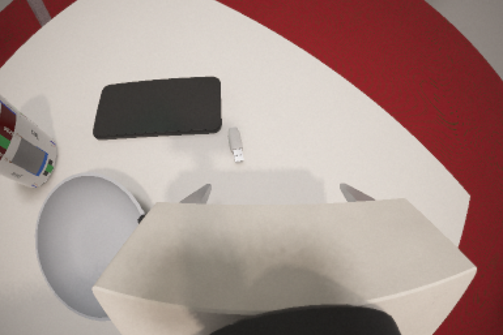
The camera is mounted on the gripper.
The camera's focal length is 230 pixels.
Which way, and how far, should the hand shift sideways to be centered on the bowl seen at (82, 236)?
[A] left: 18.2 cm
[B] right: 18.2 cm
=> A
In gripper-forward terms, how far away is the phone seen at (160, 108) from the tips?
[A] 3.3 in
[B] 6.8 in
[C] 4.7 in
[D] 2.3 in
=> A
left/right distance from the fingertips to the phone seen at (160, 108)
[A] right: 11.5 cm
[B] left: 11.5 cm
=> B
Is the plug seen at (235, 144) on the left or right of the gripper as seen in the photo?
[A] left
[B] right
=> A
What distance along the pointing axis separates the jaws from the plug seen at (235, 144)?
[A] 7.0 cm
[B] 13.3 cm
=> A
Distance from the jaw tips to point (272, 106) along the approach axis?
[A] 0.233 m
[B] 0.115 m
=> B
